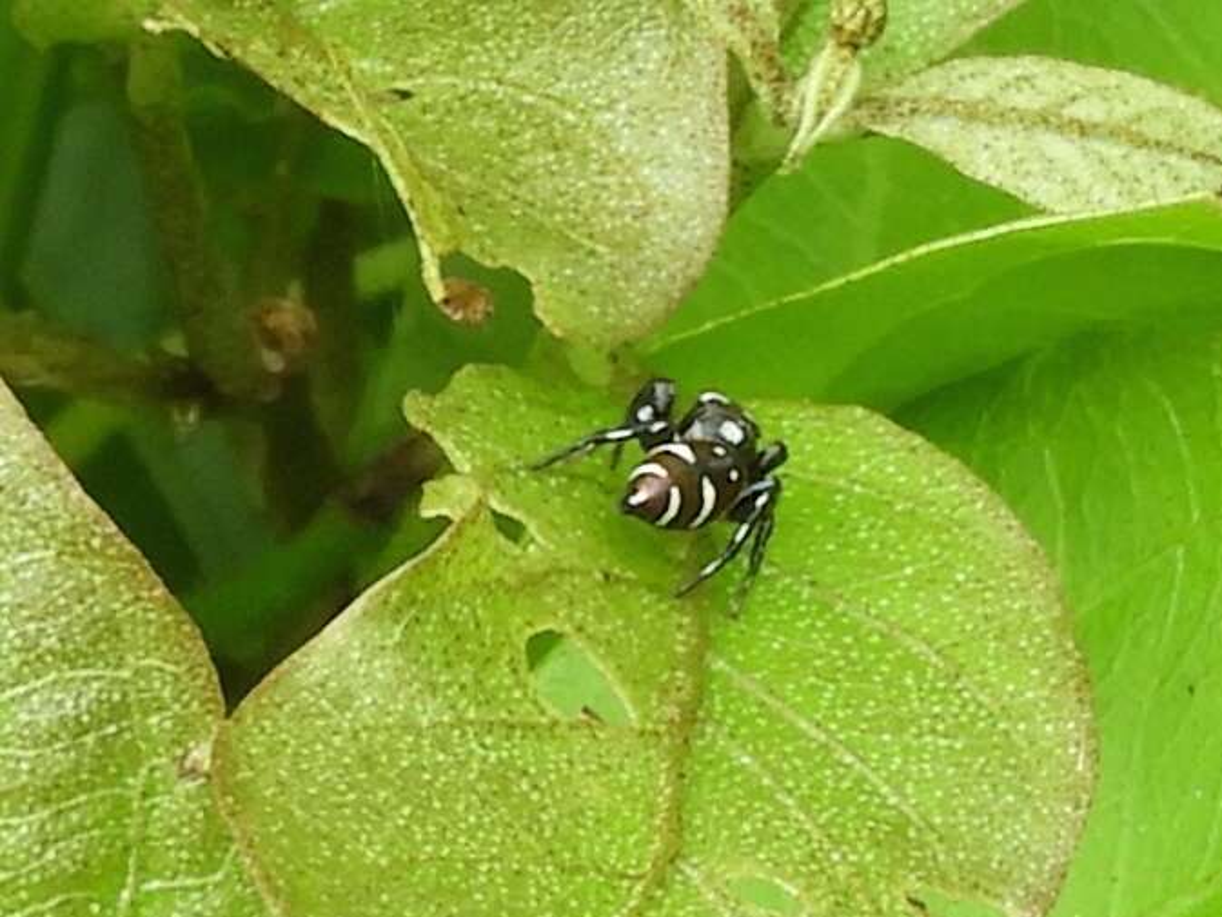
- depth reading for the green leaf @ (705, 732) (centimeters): 16.1
